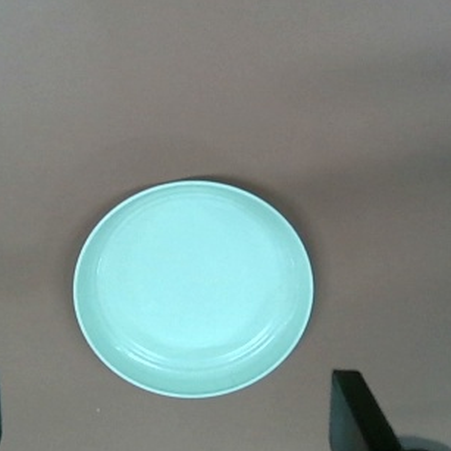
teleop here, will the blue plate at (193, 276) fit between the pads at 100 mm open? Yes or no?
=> no
